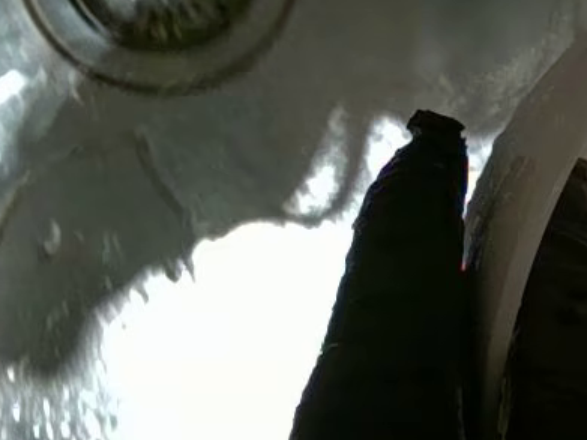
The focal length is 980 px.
> i need the depth for point <221, 56>
Use a full sentence.
Seen from the camera, point <221, 56> lies at a depth of 43.8 cm.
> distance from camera to point <149, 277>? Use a full sentence.
From the viewpoint of this photo, point <149, 277> is 45.4 cm away.
> What's the depth to point <284, 59>? Use a full sentence.
In this image, the depth of point <284, 59> is roughly 43.9 cm.
> Point <349, 57> is less than 96 cm from camera, true? Write 1 for yes and 0 for no.
1
> Any idea how far point <221, 56> is from point <284, 59>? Use a full sentence.
The segment joining point <221, 56> and point <284, 59> has a length of 2.8 cm.
> Could you check if point <258, 338> is closer to the camera than 20 cm? Write 1 for yes and 0 for no.
0
